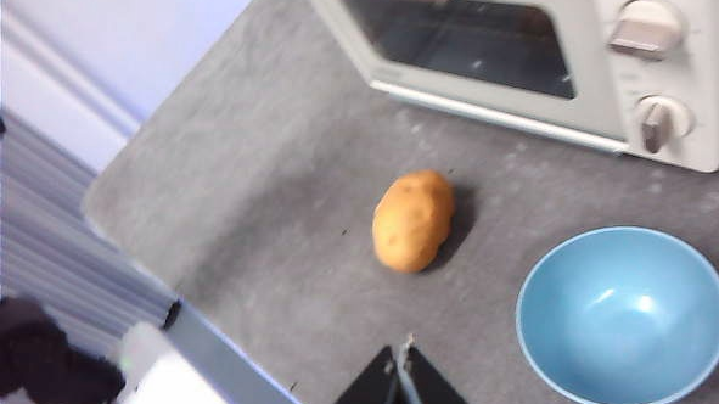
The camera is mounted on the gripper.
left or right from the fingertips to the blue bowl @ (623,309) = right
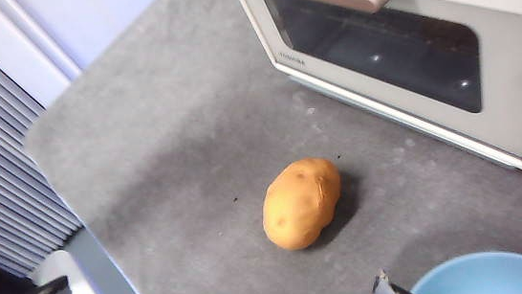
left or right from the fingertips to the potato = right
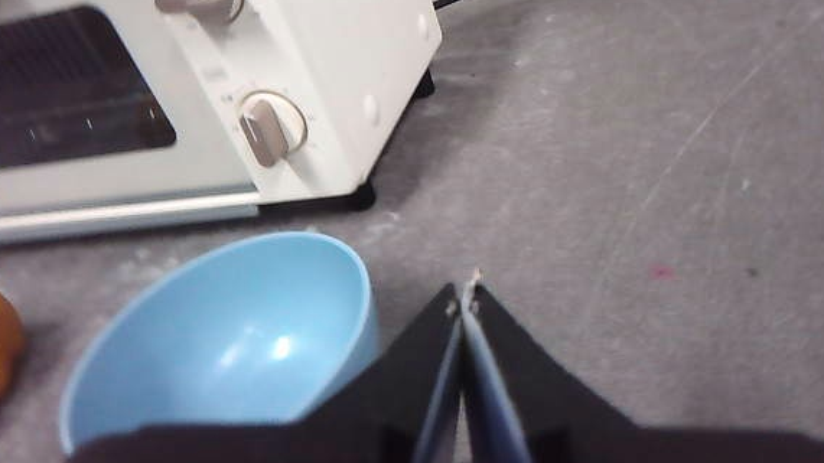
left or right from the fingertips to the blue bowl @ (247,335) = left
